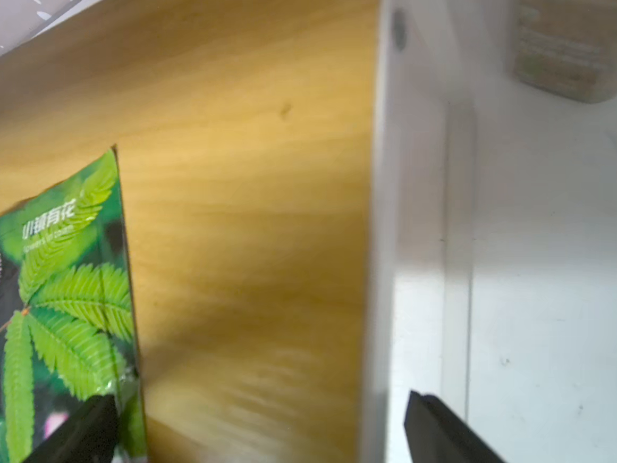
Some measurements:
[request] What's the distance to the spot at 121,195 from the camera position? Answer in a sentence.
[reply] The spot at 121,195 appears at a camera distance of 9.7 centimetres.
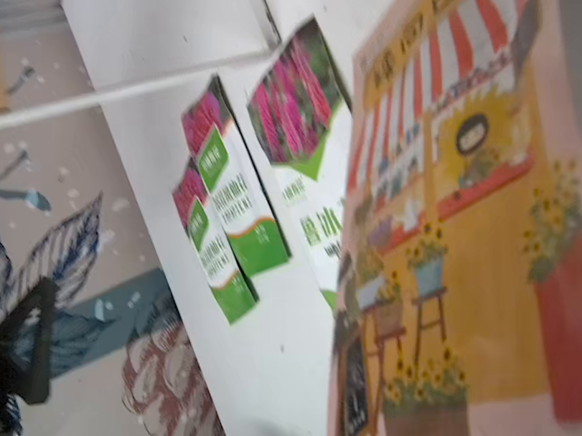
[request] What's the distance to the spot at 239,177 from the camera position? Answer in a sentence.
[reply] The spot at 239,177 appears at a camera distance of 37.5 centimetres.
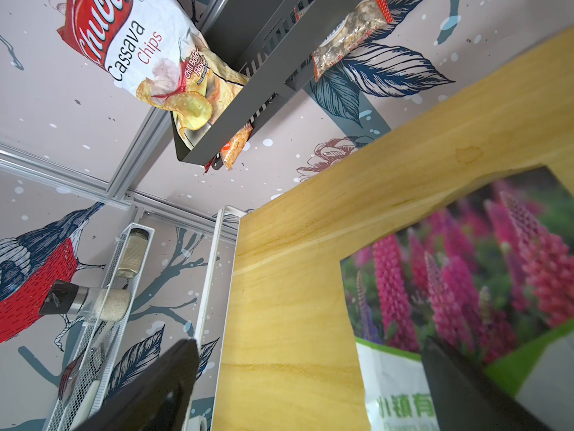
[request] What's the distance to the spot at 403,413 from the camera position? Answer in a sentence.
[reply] The spot at 403,413 appears at a camera distance of 9.3 centimetres.
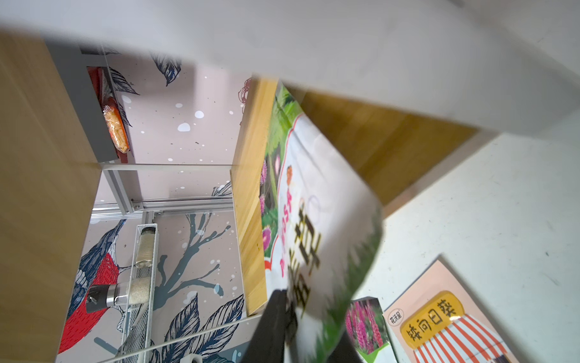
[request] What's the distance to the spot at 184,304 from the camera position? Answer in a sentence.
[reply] The spot at 184,304 appears at a camera distance of 70.8 centimetres.
